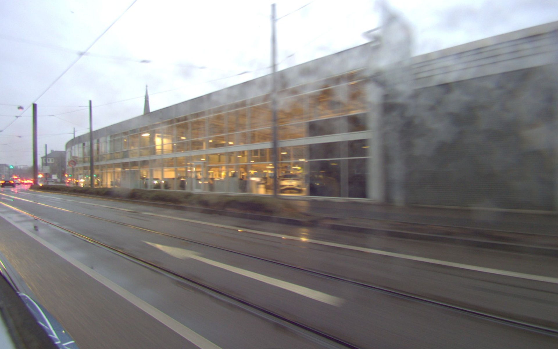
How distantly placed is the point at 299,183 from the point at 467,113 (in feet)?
46.0

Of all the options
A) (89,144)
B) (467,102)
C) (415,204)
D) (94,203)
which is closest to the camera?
(467,102)

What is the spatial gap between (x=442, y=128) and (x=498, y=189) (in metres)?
2.73

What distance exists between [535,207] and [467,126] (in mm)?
3259

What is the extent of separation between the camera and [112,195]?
20.2 m

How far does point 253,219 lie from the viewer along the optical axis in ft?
33.5

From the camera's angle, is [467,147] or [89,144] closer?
[467,147]

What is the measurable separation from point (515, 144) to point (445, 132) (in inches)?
83.7

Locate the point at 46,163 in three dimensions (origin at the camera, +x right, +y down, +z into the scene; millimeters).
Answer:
(-43295, -1934, 54875)

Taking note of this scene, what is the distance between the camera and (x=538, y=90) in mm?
9238

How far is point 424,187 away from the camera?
11448 mm

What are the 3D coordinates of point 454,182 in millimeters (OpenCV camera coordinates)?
(6694, 330, 10760)

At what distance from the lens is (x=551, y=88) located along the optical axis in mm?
9028

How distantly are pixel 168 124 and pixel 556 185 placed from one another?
1019 inches

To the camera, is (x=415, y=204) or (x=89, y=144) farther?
(x=89, y=144)

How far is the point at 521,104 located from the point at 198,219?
11.4 m

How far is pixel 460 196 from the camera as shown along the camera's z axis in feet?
35.0

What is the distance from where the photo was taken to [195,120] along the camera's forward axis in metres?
23.7

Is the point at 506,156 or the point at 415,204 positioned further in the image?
the point at 415,204

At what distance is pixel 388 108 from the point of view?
1236 centimetres

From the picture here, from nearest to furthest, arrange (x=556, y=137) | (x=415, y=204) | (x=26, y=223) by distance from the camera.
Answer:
(x=556, y=137)
(x=26, y=223)
(x=415, y=204)

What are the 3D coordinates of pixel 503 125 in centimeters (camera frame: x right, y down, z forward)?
(773, -157, 981)

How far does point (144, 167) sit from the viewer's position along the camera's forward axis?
29.7m
